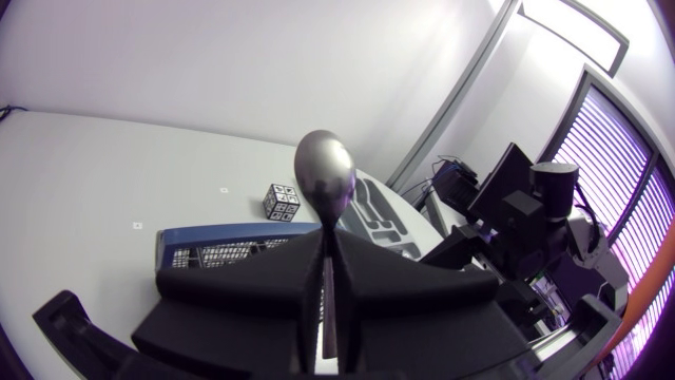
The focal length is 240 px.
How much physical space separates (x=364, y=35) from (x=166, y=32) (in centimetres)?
64.1

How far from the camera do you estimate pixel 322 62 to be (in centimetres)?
74.9

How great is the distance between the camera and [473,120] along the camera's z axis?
1703 millimetres

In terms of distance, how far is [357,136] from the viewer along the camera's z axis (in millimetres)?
1090

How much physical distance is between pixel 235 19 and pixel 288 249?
66.1cm

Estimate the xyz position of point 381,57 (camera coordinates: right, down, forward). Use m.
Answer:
(0.211, -0.451, 0.849)

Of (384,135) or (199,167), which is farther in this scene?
(384,135)

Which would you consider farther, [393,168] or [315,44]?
[393,168]

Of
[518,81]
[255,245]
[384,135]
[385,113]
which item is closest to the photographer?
[255,245]

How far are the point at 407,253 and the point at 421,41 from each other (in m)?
0.86

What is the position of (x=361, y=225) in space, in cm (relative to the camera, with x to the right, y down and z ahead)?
(9.1, 14.3, 62.9)

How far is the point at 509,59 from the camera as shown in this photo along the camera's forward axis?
4.696 feet

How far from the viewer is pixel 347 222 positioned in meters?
0.67

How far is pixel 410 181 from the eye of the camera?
1.54 m

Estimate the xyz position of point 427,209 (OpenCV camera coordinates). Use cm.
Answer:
(65.4, 24.4, 145.5)

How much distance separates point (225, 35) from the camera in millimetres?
529

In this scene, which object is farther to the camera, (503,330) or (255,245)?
(255,245)

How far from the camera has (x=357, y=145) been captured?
1132 mm

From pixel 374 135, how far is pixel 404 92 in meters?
0.26

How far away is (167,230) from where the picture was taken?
0.524ft

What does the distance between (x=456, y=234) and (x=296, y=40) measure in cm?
67.2

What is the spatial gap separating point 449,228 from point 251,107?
1.04 meters

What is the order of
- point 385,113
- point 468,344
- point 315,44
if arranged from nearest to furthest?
point 468,344 < point 315,44 < point 385,113
